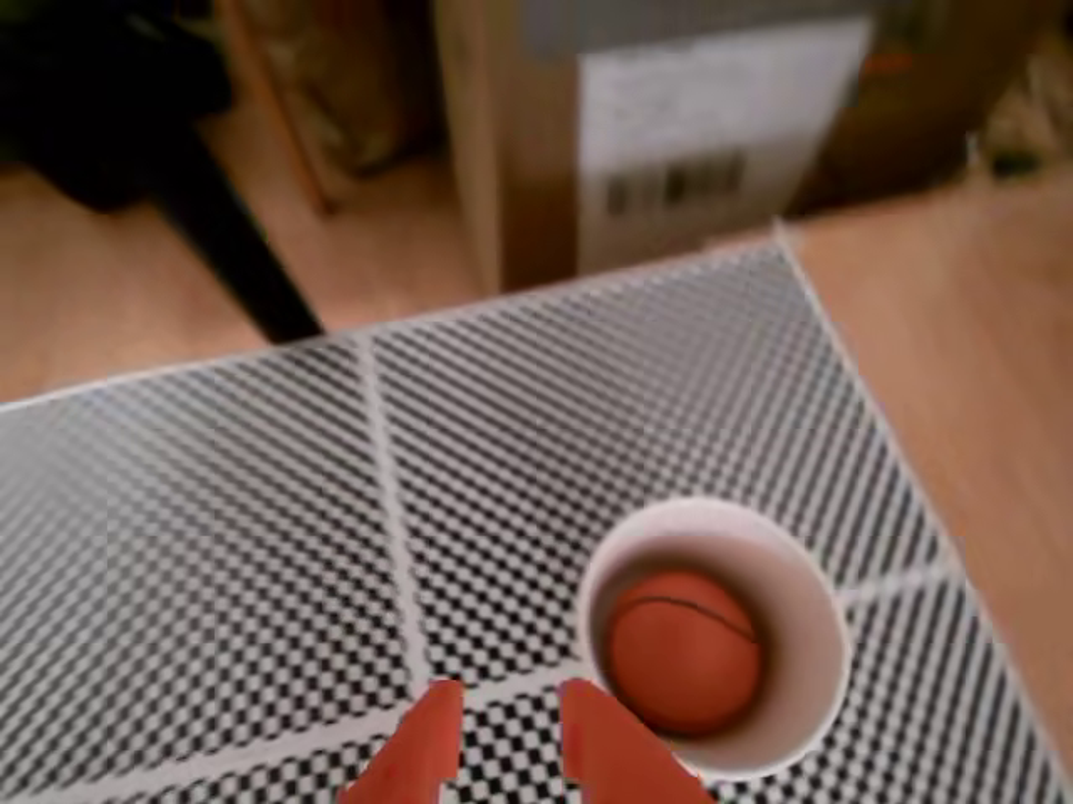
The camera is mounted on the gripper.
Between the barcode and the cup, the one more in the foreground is the cup.
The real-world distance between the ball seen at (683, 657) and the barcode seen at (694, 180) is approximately 405 mm.
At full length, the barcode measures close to 120 mm.
